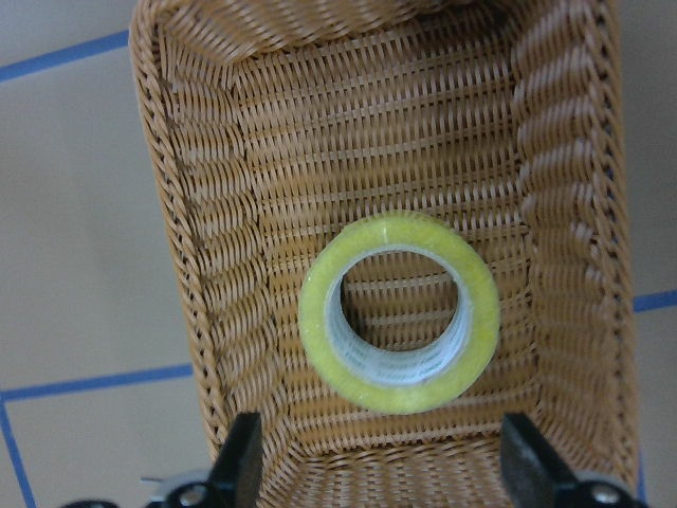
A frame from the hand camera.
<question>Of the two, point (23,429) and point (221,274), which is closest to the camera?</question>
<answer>point (221,274)</answer>
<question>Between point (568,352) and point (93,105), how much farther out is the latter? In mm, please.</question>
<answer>52</answer>
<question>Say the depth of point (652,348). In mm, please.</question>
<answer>318</answer>
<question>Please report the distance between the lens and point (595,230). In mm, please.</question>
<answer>252</answer>
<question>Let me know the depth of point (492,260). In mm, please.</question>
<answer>312</answer>
